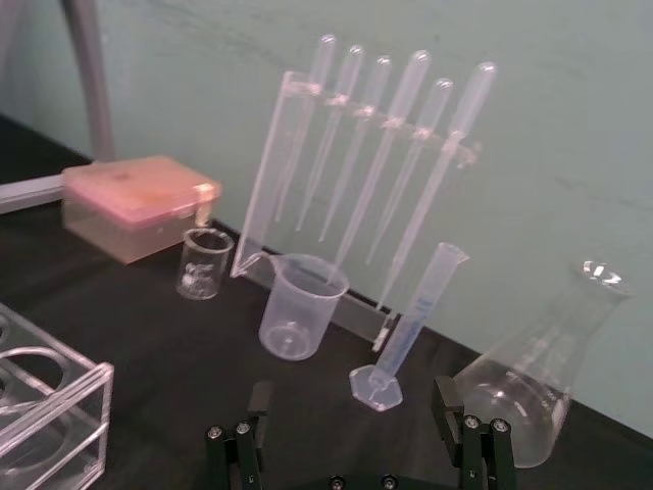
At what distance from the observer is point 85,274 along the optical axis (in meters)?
0.320

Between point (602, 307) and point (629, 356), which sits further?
point (629, 356)

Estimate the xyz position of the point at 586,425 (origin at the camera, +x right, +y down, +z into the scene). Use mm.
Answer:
(236, 160, 367)

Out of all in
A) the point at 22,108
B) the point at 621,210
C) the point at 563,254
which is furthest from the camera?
the point at 22,108

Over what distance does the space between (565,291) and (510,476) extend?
0.561 ft

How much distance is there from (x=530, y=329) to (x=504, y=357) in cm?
2.8

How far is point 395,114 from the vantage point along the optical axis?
30.6 centimetres

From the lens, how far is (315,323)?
0.978ft

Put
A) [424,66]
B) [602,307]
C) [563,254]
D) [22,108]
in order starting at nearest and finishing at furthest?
[602,307] → [424,66] → [563,254] → [22,108]

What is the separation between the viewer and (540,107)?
20.76 inches

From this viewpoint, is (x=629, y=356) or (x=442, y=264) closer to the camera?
(x=442, y=264)

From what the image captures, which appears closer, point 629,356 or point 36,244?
point 36,244

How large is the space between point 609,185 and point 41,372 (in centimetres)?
63.3

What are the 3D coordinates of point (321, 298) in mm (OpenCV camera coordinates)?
(-6, 33, 280)

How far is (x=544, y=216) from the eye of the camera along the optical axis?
56.6 cm

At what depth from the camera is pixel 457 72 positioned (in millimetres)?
550

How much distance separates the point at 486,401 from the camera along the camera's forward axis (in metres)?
0.297

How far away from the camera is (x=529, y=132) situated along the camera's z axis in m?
0.540

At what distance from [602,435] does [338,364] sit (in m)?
0.254

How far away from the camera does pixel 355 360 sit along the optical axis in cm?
33.7

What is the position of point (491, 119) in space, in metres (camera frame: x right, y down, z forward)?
(0.222, -0.182, 0.553)

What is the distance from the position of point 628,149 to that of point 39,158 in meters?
0.715

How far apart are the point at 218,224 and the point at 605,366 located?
23.27 inches
